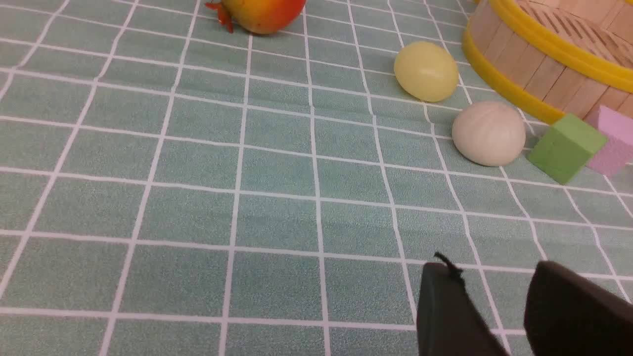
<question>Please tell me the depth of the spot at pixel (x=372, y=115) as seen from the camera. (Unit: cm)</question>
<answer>Around 33.6cm.</answer>
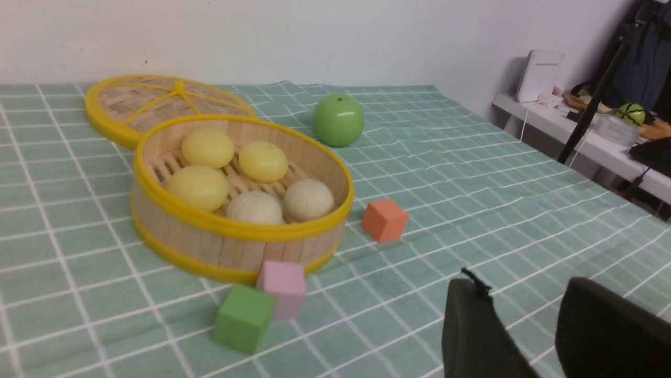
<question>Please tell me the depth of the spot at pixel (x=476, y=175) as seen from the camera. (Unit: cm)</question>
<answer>Around 78.5cm.</answer>
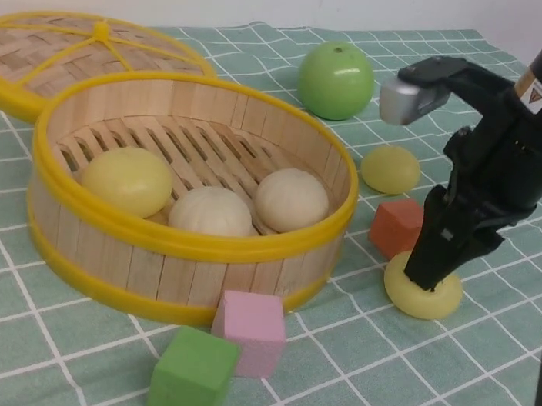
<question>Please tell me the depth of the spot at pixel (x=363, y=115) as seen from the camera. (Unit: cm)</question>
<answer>Around 73.9cm.</answer>
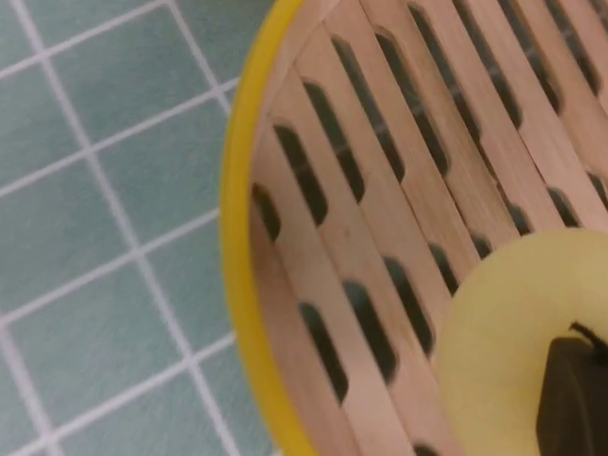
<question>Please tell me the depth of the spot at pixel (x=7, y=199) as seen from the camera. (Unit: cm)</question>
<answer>Around 23.1cm.</answer>
